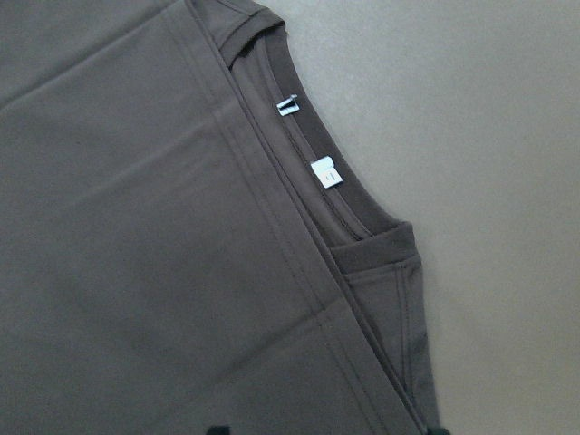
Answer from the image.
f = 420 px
Q1. I'd like to know which is nearer the camera: pixel <33, 401> or pixel <358, 355>.
A1. pixel <358, 355>

Q2. Between pixel <477, 394> and pixel <369, 32>, which is at greater depth?
A2. pixel <369, 32>

Q3. what is distance between pixel <369, 32> and pixel <239, 65>
A3. approx. 3.6 inches

Q4. How much is the distance from pixel <358, 355> to pixel <122, 207>?
A4. approx. 7.2 inches

Q5. How far away does pixel <239, 65> sit from the point where this was shot?
A5. approx. 11.7 inches

Q6. What's the z-distance of pixel <122, 207> from the camera?
A6. approx. 11.3 inches

Q7. Range to pixel <168, 285>?
A7. approx. 10.5 inches

